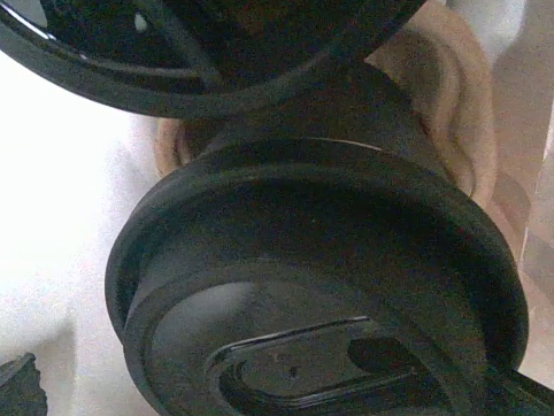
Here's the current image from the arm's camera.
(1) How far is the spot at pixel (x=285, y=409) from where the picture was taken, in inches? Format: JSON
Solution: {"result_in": 3.9}
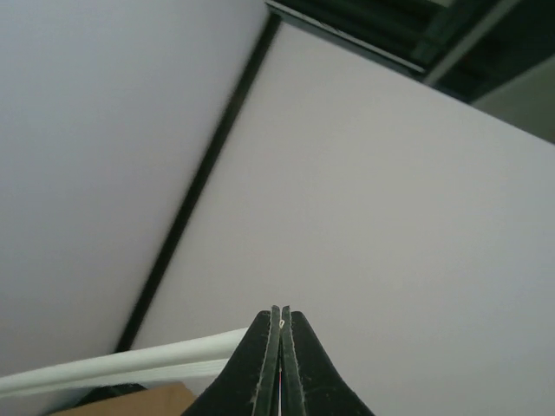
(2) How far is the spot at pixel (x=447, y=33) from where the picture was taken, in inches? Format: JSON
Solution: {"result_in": 88.3}
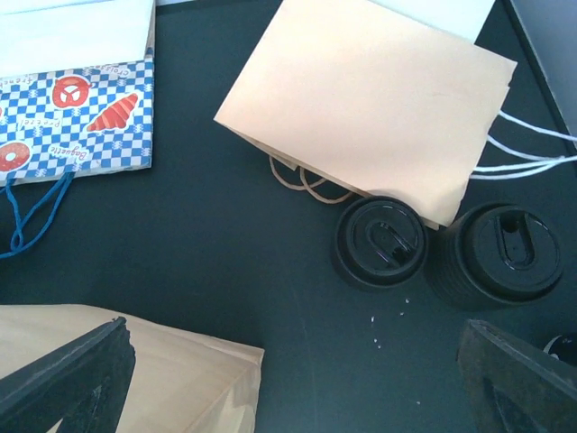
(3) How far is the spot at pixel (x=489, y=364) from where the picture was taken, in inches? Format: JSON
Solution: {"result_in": 3.1}
